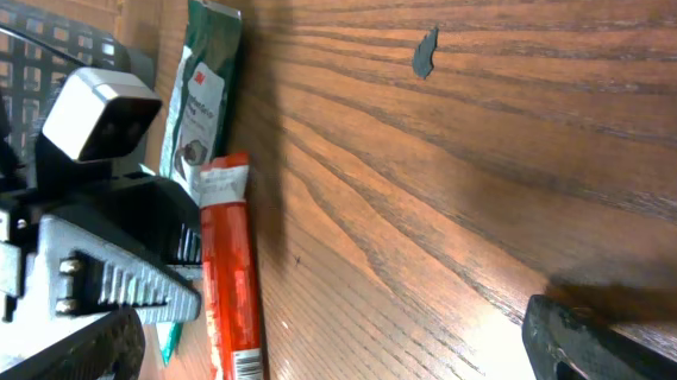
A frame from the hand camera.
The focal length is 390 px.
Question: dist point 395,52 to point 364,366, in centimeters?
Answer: 11.7

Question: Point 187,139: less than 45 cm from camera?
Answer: yep

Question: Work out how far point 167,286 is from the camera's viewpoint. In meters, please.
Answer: 0.176

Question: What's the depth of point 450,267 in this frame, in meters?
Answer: 0.118

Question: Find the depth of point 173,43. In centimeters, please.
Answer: 39.6

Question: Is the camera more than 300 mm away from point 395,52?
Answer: nope

